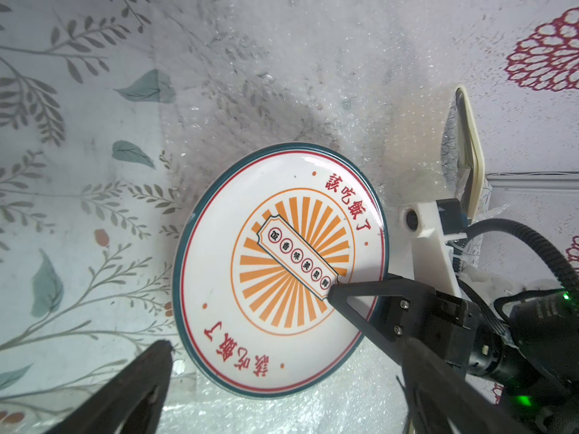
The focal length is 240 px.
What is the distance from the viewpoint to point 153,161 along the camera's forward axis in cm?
14.9

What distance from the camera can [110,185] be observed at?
0.137 metres

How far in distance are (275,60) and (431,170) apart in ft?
0.651

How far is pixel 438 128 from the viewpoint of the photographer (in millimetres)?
267

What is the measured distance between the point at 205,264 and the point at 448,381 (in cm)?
13.3

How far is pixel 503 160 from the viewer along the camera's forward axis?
0.637 meters

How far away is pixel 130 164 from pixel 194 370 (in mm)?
139

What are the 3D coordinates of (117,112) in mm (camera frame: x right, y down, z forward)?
(-95, -55, 136)

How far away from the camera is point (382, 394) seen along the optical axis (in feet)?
1.168

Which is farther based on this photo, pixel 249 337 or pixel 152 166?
pixel 249 337

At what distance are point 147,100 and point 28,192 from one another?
0.237ft

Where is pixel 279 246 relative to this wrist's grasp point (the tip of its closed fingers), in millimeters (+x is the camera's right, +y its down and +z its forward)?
(-9, -28, 97)

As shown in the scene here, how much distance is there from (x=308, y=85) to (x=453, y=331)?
0.720 feet

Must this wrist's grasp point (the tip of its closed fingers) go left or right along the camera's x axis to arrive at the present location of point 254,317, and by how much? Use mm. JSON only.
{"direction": "left", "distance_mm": 29}

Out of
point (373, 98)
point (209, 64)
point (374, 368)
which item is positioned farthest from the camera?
point (374, 368)

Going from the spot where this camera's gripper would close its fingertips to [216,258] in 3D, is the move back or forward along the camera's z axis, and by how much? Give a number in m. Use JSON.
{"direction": "forward", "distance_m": 0.065}

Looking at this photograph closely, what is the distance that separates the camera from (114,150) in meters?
0.137

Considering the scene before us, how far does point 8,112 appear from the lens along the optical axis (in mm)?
112

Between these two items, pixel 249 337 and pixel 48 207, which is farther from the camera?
pixel 249 337

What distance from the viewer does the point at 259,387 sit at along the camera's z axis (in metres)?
0.185

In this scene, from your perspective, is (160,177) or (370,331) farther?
(370,331)

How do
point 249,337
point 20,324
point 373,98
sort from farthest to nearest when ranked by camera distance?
point 373,98, point 249,337, point 20,324

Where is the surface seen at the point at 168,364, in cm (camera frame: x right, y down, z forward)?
(-4.7, 5.3, 9.5)

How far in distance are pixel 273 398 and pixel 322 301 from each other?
79mm

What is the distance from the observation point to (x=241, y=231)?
170 mm

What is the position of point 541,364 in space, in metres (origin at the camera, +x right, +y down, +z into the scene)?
(0.194, 0.106, 0.184)

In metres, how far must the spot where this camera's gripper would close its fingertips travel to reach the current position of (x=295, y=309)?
0.112
